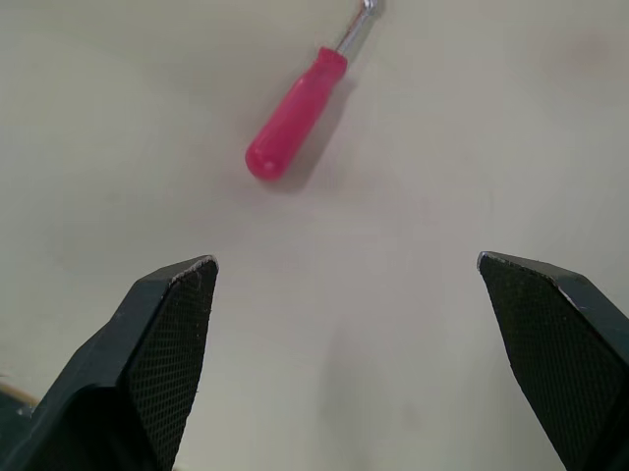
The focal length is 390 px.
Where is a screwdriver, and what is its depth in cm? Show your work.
Position in the image: (294, 117)
Edge pixels: (300, 76), (331, 96)
Size in the image = sqrt((331 - 300)^2 + (96 - 76)^2) = 37 px
Real size ≈ 2.0 cm
Depth = focal length * real size / size in the image = 390 * 2.0 / 37 = 21.1 cm
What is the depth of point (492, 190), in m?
0.218
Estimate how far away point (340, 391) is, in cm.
16.8
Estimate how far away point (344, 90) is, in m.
0.219
